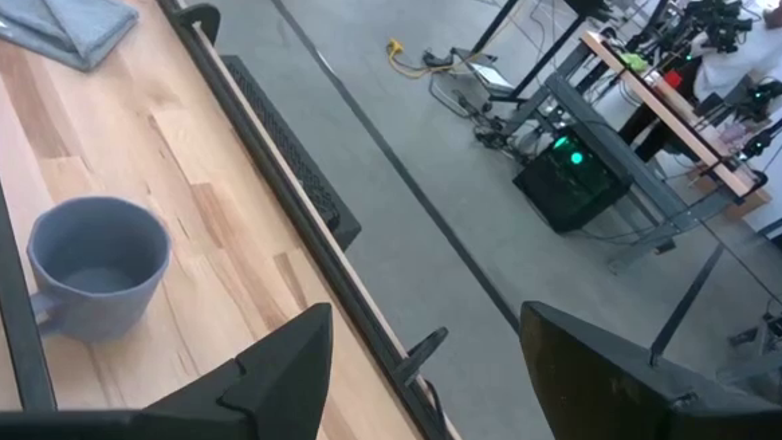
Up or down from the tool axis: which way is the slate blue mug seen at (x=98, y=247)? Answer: Down
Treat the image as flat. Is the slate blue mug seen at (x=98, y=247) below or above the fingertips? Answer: Above
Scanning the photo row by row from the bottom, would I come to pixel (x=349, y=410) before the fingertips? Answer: Yep
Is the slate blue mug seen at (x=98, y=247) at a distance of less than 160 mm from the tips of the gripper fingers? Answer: Nope
